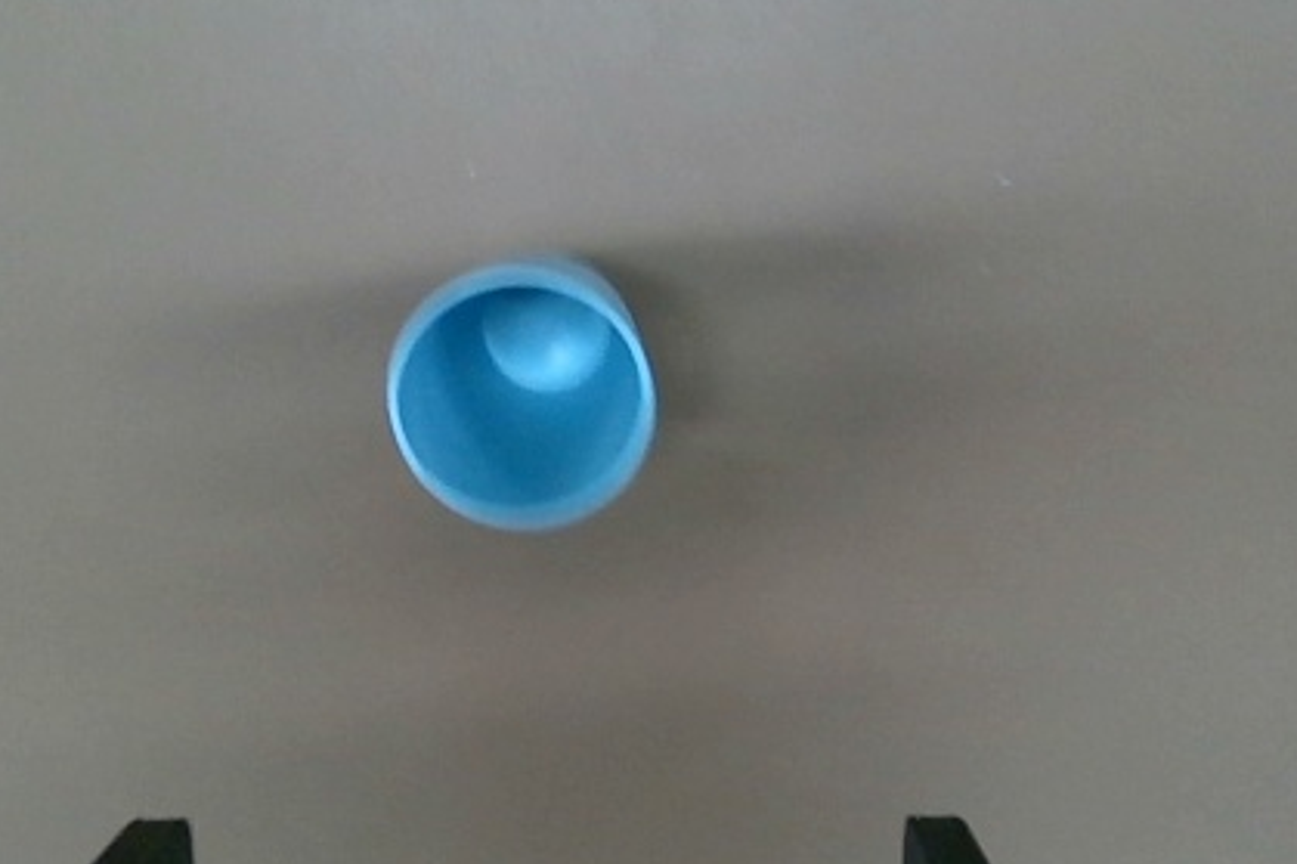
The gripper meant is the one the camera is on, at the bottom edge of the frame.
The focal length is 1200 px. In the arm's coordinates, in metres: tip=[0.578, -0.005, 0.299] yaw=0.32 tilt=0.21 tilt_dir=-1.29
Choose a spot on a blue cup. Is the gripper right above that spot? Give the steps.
Blue cup: at (518, 376)
Where the gripper would land: (605, 322)
Offset right in the image ≈ -0.034 m
Offset up in the image ≈ -0.020 m
Image right, in the arm's axes = (cos(yaw), sin(yaw)) = (cos(0.32), sin(0.32)) = (0.949, 0.315)
Image up, in the arm's axes = (-sin(yaw), cos(yaw)) = (-0.315, 0.949)
Move = offset right × image right + offset up × image up = -0.034 × (0.949, 0.315) + (-0.020) × (-0.315, 0.949) = (-0.026, -0.030) m
Goal = tip + move = (0.578, -0.005) + (-0.026, -0.030) = (0.552, -0.035) m
Length of the move = √((-0.026)² + (-0.030)²) = 0.040 m
Lined up (within 0.02 m)? 0.040 ≥ 0.02, so no
